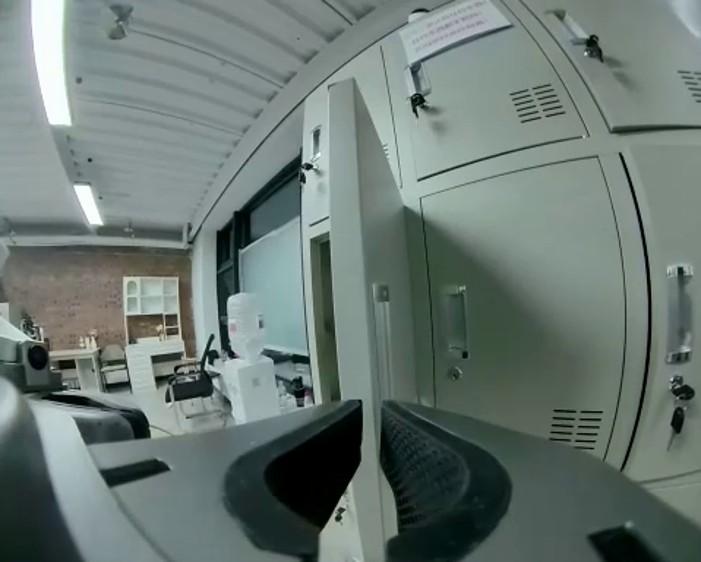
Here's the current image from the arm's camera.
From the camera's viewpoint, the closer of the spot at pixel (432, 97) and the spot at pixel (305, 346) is the spot at pixel (432, 97).
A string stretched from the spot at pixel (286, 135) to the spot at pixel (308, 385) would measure two hundred seventeen centimetres.
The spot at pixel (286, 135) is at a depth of one hundred seventy-two centimetres.
